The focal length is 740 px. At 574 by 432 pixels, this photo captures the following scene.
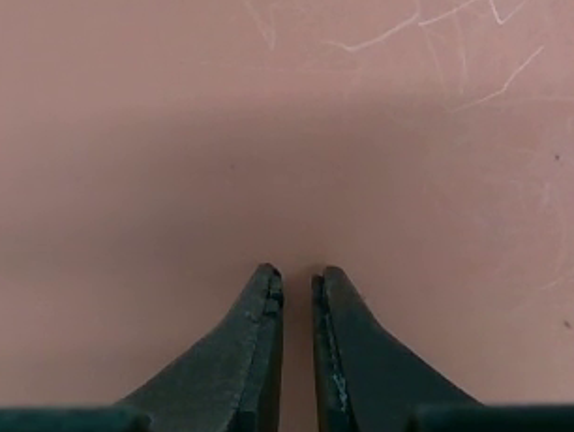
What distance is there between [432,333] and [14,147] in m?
0.092

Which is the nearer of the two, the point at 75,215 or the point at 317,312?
the point at 317,312

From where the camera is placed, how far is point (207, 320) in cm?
11.4

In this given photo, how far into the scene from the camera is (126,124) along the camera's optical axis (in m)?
0.150

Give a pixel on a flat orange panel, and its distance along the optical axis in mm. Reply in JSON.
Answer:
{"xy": [449, 49], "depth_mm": 141}

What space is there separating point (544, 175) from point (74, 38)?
0.321 ft

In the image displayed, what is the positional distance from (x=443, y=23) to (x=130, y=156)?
0.222 ft

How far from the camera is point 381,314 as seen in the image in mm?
116

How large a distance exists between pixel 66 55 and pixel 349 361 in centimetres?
9.2

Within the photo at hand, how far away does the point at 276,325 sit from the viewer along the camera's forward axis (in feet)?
0.389

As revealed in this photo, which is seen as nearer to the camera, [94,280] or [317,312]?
[317,312]

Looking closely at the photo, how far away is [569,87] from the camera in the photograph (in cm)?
13.8

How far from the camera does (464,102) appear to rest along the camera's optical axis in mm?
141

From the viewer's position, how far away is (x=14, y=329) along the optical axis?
0.509 feet

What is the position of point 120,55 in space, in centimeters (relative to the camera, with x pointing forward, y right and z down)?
(14.9, -3.4, -3.3)

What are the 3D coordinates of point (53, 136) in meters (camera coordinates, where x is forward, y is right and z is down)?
(0.152, -0.048, -0.016)

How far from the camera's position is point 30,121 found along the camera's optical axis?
152 mm
